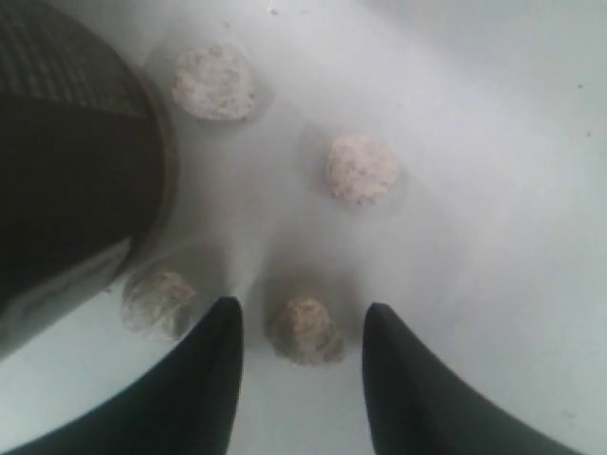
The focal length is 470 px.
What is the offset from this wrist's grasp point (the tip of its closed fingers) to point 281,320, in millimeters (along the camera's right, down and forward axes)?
(-5, -2, 4)

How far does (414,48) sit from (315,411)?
0.333 ft

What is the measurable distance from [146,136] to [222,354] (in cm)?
5.3

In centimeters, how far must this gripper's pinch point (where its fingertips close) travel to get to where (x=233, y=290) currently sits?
2.1

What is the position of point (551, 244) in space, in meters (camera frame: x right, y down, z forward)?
(0.067, 0.010, 0.127)

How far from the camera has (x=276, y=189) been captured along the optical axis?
12.4 centimetres

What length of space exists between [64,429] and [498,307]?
0.107m

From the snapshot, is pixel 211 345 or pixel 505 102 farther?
pixel 505 102

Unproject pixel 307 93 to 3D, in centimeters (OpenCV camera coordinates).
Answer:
(0.1, -3.0, 12.2)

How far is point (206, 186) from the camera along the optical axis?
0.405ft

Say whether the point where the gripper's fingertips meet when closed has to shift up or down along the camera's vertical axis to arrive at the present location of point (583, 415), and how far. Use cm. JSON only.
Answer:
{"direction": "down", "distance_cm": 2.6}

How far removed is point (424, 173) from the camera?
12.4cm

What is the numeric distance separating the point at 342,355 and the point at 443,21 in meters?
0.092

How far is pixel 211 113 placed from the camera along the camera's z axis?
118mm

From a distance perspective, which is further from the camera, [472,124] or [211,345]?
[472,124]

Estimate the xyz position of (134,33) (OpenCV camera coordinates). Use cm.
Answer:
(-4.3, -4.4, 11.9)

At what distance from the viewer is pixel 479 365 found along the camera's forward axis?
129 millimetres

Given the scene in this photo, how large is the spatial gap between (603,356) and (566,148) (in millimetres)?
58

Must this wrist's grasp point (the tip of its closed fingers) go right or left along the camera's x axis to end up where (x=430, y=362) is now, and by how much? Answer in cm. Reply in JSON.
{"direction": "right", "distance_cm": 2.4}

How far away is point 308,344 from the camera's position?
4.72 inches

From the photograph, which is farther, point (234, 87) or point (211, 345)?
point (234, 87)

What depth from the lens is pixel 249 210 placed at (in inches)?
4.90

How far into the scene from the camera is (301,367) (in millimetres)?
129

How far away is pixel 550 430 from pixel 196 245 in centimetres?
11.0

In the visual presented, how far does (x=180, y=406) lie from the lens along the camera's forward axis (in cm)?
7.0
